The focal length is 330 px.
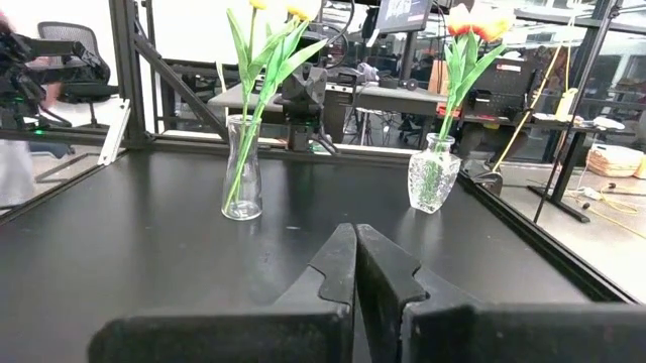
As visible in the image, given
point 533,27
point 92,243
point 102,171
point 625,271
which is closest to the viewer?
point 92,243

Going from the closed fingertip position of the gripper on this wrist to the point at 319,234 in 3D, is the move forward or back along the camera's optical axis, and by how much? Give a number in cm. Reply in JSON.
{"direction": "forward", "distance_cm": 35.3}

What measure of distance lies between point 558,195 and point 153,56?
11.305 ft

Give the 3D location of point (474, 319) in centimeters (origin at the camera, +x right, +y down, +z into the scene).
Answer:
(1.7, 1.6, 3.8)

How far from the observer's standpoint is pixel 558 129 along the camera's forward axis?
8.246 ft

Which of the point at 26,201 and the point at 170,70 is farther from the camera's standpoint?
the point at 170,70

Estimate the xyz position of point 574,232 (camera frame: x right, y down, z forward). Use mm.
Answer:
(1925, 396, 2535)

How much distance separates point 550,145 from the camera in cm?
417.7

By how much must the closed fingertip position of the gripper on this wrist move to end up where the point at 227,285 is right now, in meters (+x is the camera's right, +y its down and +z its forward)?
(-0.118, 0.092, 0.236)

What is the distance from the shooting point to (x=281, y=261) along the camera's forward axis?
0.395 meters

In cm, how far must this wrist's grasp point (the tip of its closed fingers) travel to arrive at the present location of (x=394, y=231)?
39.9

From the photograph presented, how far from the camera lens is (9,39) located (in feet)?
2.103

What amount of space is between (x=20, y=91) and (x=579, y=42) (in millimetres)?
4747

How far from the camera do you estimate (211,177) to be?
0.616 meters

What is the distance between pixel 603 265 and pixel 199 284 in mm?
2652

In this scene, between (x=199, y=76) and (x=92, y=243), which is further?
(x=199, y=76)

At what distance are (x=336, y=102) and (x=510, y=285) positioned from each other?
783 millimetres

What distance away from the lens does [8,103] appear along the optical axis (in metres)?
0.675

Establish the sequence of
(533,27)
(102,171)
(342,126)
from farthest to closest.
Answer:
(533,27) > (342,126) > (102,171)

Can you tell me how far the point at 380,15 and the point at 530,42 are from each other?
3022mm

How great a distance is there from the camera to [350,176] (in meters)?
0.698

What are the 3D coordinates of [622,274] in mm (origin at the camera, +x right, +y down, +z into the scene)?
(1838, 583, 2030)

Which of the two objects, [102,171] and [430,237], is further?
[102,171]

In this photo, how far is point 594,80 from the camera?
3.877 meters

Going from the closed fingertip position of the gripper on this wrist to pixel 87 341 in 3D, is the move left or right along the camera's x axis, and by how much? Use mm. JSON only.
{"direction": "left", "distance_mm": 209}

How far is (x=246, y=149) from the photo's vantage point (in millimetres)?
452

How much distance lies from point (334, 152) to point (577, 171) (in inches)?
171.52
